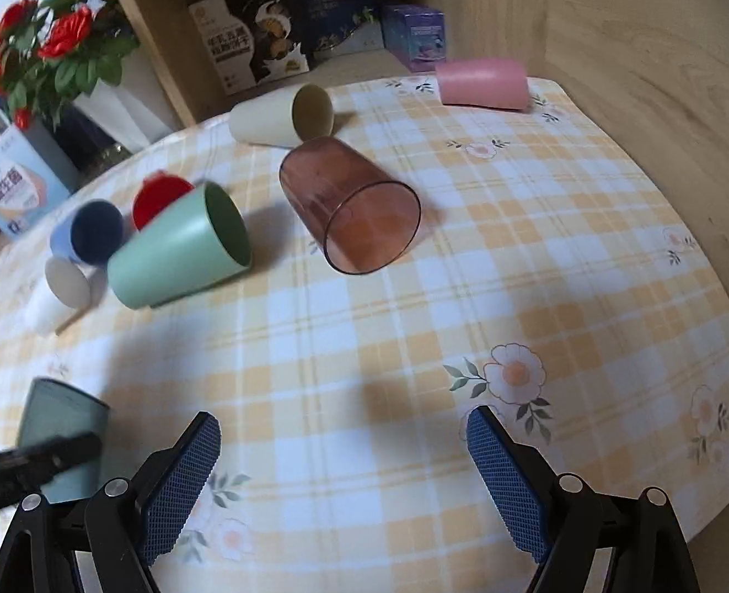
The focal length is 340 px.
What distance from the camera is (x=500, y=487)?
8.3 cm

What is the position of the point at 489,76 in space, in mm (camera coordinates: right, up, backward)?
(148, 257, -318)

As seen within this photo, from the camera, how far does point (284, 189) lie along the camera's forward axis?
0.805 feet

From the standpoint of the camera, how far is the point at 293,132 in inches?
11.81

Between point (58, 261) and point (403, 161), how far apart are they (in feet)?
1.179

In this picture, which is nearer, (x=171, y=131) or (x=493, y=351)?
(x=493, y=351)

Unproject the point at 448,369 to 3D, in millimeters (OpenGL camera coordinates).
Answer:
(50, -42, -193)

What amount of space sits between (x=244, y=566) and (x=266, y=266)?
210mm

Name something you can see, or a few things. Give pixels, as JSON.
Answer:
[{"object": "wooden wall", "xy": [649, 70]}]

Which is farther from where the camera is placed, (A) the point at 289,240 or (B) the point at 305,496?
(A) the point at 289,240

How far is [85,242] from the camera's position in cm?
26.5

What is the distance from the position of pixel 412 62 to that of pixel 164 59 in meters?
0.389

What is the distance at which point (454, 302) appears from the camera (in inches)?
8.55

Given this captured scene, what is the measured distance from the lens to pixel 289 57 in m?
0.527

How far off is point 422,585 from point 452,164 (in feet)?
1.065

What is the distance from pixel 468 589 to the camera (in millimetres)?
122

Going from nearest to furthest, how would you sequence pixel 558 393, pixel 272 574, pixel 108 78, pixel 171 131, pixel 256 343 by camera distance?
pixel 272 574 → pixel 558 393 → pixel 256 343 → pixel 108 78 → pixel 171 131

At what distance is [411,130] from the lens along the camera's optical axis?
1.120 feet
